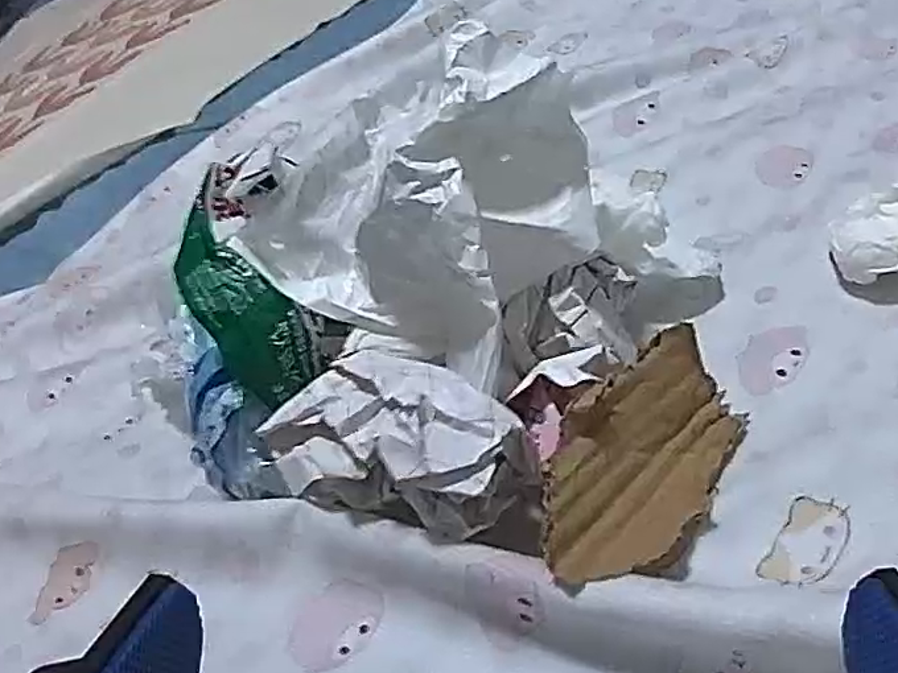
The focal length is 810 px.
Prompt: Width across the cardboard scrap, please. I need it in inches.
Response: Looks like 1.9 inches.

